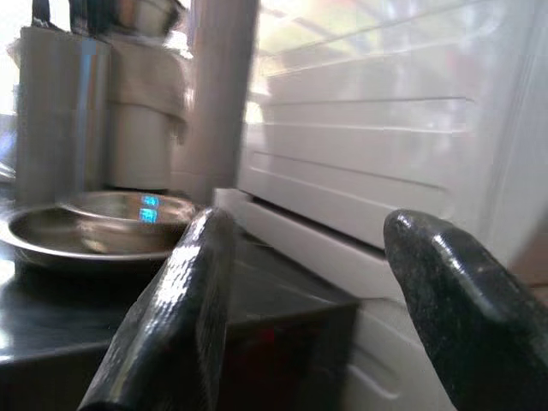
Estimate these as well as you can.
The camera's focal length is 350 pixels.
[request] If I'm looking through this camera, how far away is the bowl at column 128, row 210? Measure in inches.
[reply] 15.9
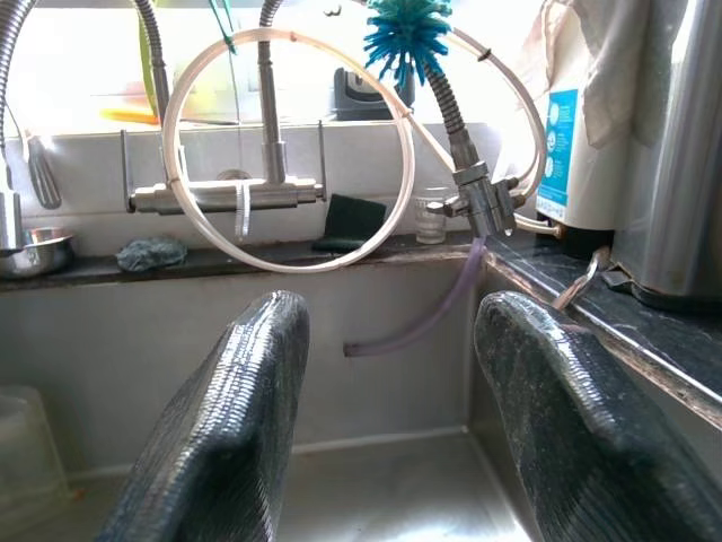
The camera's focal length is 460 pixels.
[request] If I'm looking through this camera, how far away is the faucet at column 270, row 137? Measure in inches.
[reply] 16.8
